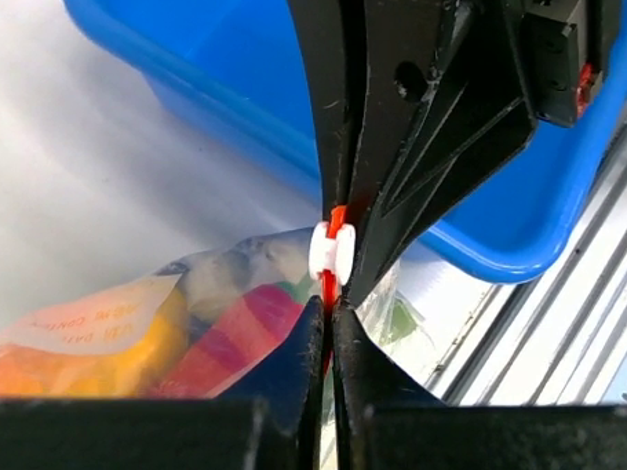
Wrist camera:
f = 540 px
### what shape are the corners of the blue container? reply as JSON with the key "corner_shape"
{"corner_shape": "rounded"}

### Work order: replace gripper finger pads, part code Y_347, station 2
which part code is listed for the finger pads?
The part code listed is Y_347.

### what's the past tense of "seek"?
sought

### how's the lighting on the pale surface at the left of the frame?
It's brightly lit, with the upper left looking close to washed out.

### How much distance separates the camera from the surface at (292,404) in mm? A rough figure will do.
78 mm.

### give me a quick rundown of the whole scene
Black gripper parts come in from the top and bottom, meeting around a small white piece on a red strip. Below and to the left is a clear plastic bag with colorful contents on a pale surface. A blue plastic container sits at the upper right, with silvery metal rails near the right edge.

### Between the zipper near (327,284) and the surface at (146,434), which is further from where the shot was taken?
The zipper near (327,284).

